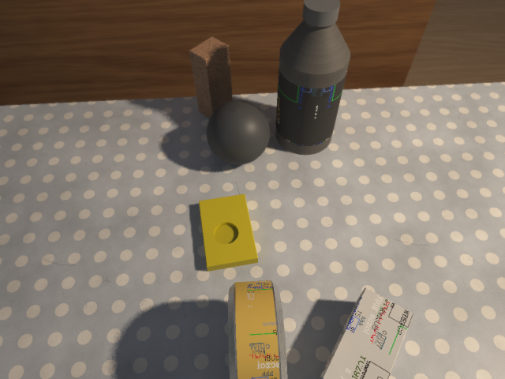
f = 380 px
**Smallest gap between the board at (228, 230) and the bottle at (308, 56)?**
8 centimetres

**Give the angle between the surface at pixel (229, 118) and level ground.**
21°

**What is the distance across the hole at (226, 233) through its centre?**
2 centimetres

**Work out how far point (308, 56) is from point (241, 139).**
10 centimetres

